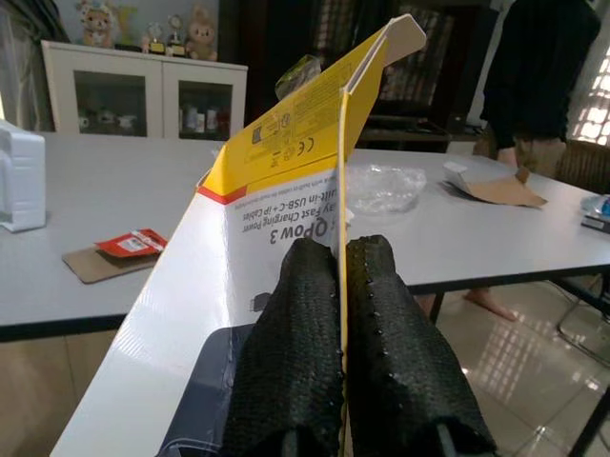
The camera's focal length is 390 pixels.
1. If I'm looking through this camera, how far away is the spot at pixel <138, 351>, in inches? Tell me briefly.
Along the camera's viewing axis, the spot at pixel <138, 351> is 4.4 in out.
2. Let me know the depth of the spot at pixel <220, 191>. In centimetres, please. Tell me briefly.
From the viewpoint of this photo, the spot at pixel <220, 191> is 17.0 cm away.
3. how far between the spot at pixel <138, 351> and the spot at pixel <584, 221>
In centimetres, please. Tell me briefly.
The distance from the spot at pixel <138, 351> to the spot at pixel <584, 221> is 86.5 cm.
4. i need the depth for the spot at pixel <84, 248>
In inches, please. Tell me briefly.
The distance from the camera to the spot at pixel <84, 248> is 16.5 in.
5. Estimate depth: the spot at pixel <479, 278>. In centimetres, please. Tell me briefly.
The estimated depth of the spot at pixel <479, 278> from the camera is 46.2 cm.
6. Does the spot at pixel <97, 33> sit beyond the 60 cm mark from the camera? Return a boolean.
true
